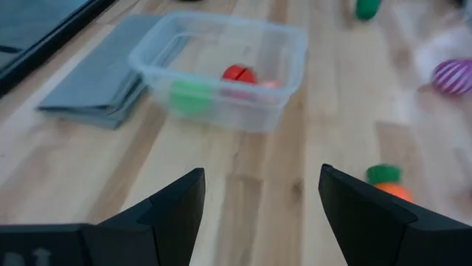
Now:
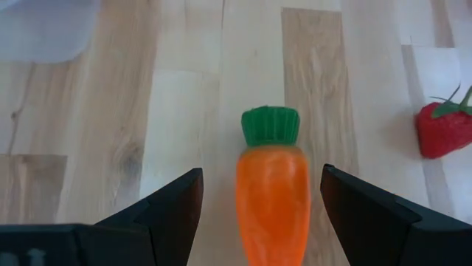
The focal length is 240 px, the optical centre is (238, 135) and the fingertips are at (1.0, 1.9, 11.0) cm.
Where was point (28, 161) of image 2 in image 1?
[243, 179]
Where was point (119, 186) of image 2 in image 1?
[291, 204]
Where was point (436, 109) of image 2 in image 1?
out of view
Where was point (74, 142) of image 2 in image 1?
[266, 173]
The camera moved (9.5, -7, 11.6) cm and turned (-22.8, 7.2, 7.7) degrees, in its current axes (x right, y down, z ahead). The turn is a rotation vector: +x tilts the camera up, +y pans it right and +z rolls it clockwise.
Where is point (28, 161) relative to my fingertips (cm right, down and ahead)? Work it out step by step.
Match in image 1: (243, 179)
Lens distortion: small
Corrected for the turn = (243, 179) rotated by (22.8, -7.2, -7.7) degrees = (212, 83)
Disparity in x = 212 - 28 = 184 px
Pixels from centre = 212 - 238 = -26 px
Depth = (focal length * move right - pixels from centre * move ahead) / disparity = (240 * 9.5 - (-26) * 11.6) / 184 = (2280 - (-301.6)) / 184 = 2581.6 / 184 = 14.0 cm
Right of the camera ≈ -12.4 cm
Down from the camera ≈ 1.5 cm
From the fingertips = (right, down, depth) - fingertips = (-12.4, 1.5, 14.0) - (1.0, 1.9, 11.0) = (-13.4, -0.4, 3.0) cm
Between the fingers? no
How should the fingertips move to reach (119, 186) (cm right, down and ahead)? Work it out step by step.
Match in image 1: (291, 204)
Lens distortion: small
Corrected for the turn = (291, 204) rotated by (22.8, -7.2, -7.7) degrees = (261, 101)
Disparity in x = 261 - 119 = 142 px
Pixels from centre = 261 - 238 = 23 px
Depth = (focal length * move right - pixels from centre * move ahead) / disparity = (240 * 9.5 - 23 * 11.6) / 142 = (2280 - 266.8) / 142 = 2013.2 / 142 = 14.2 cm
Right of the camera = (x - centre x) * depth / focal length = (119 - 238) * 14.2 / 240 = -7.0 cm
Down from the camera = (y - centre y) * depth / focal length = (186 - 135) * 14.2 / 240 = 3.0 cm
From the fingertips = (right, down, depth) - fingertips = (-7.0, 3.0, 14.2) - (1.0, 1.9, 11.0) = (-8.0, 1.1, 3.2) cm
Between the fingers? no
